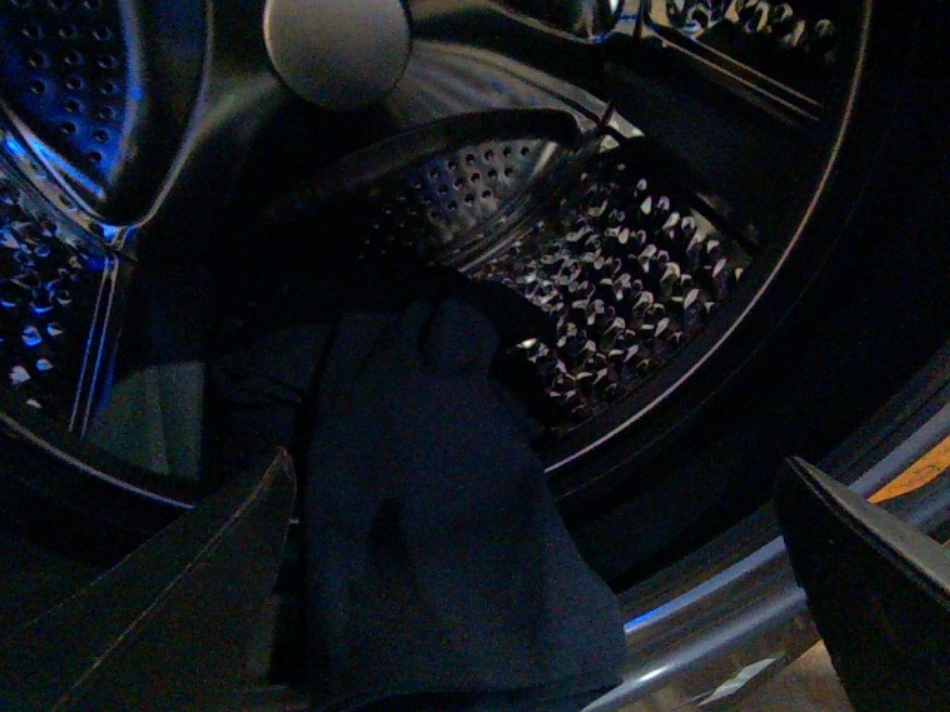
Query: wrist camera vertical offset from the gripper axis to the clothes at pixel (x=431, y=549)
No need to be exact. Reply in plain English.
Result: The vertical component of the clothes at pixel (x=431, y=549)'s offset from the gripper axis, in the wrist image, is 13 centimeters down.
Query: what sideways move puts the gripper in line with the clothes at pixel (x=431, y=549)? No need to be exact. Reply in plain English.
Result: The side offset from the fingertips to the clothes at pixel (x=431, y=549) works out to 3 centimeters left.
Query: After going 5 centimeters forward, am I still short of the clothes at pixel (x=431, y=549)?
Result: Yes.
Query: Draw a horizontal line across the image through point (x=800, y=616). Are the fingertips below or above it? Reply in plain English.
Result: The fingertips appear above point (x=800, y=616) in the image.
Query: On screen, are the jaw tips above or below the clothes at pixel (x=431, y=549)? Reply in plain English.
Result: The jaw tips appear above the clothes at pixel (x=431, y=549) in the image.
